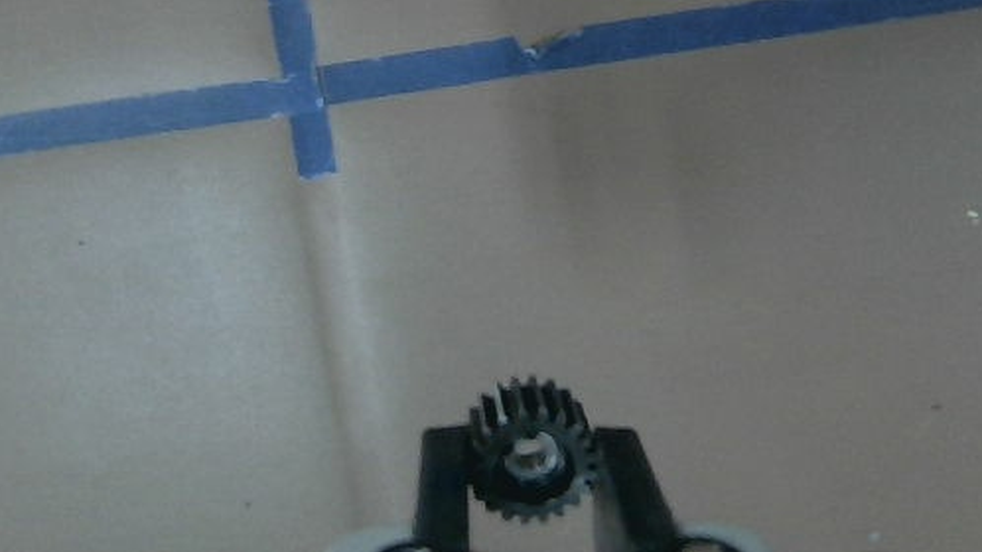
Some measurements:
### how much the gripper must go left-right, up-down and front-back for touching the bearing gear at (525, 444), in cm?
0.1 to the left, then 1.1 up, then 0.9 back

